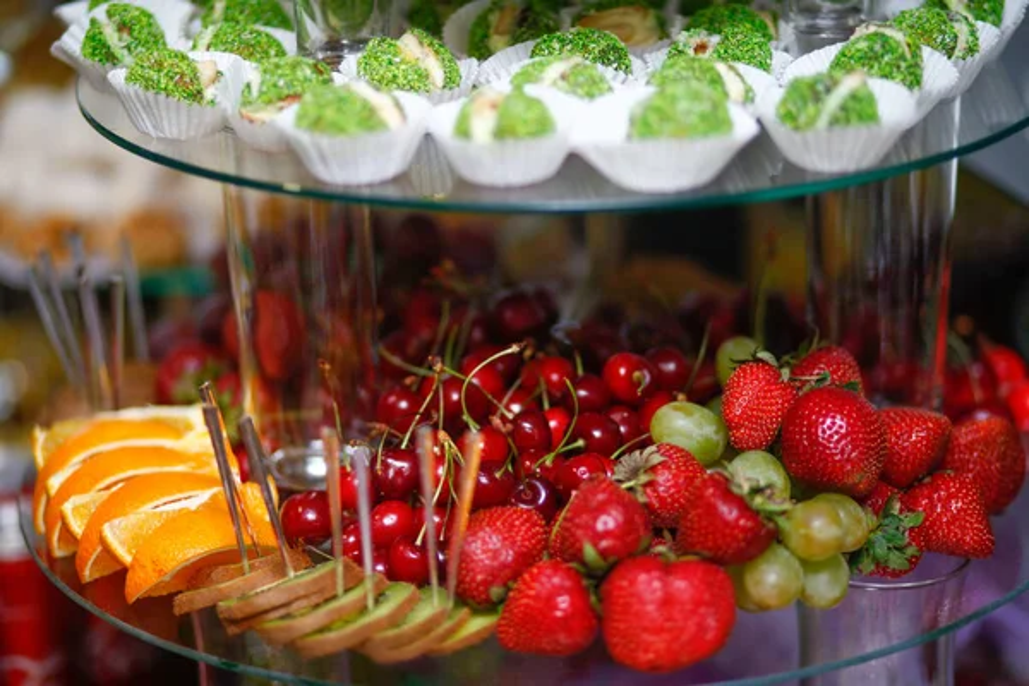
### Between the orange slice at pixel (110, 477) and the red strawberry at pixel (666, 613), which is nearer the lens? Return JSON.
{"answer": "red strawberry"}

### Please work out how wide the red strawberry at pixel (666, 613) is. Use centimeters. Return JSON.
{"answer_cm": 3.9}

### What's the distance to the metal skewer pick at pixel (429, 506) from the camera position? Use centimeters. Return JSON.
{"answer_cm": 63.1}

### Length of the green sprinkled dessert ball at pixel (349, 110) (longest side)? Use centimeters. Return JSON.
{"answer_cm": 3.1}

